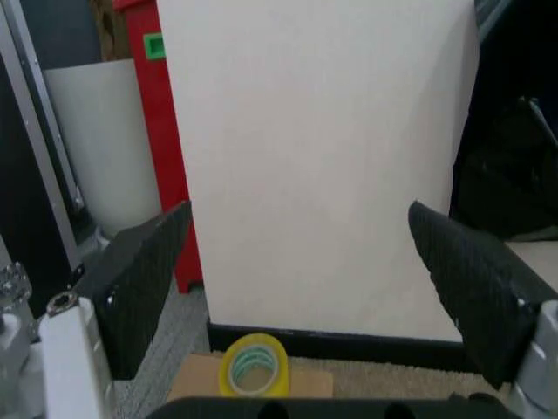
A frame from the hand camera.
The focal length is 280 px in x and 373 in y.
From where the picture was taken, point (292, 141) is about 48.2 cm away.
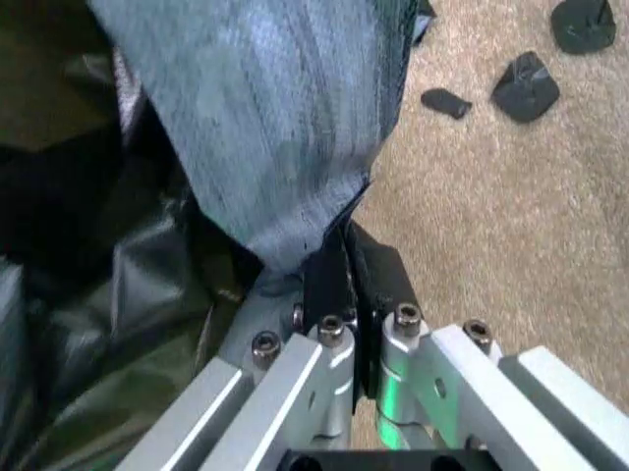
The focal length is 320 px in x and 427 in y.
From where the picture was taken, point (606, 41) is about 34.3 cm away.
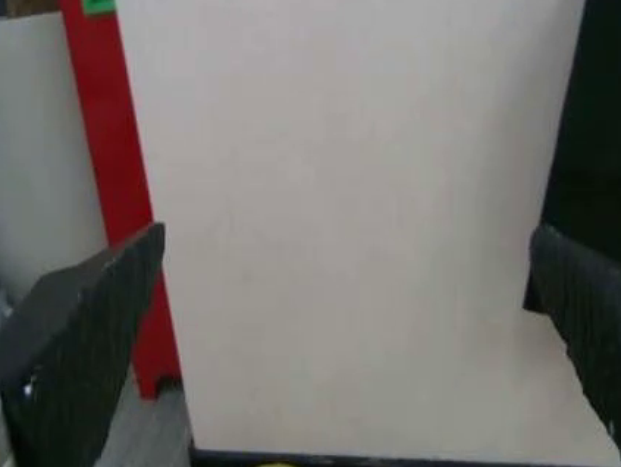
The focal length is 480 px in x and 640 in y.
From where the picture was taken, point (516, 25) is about 43.3 cm away.
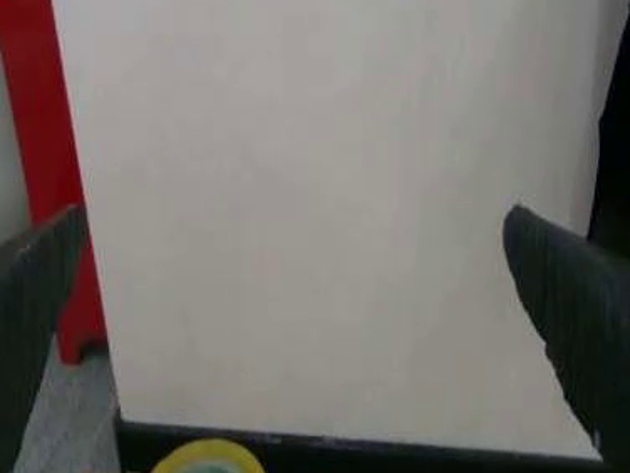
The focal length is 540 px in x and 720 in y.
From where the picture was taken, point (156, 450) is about 61.4 cm away.
